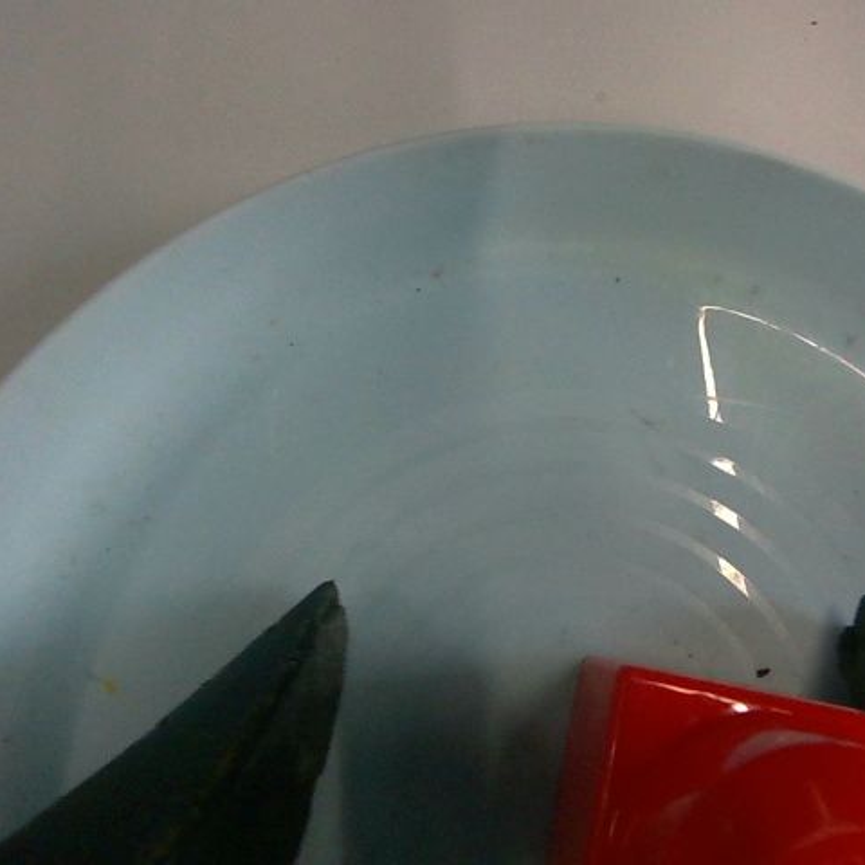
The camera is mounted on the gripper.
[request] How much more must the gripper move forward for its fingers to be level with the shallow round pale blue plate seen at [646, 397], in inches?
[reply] 1.1
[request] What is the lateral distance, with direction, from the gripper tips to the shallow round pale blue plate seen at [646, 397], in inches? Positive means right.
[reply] 0.4
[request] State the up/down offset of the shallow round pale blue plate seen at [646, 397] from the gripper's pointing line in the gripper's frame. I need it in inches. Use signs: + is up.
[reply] 0.8
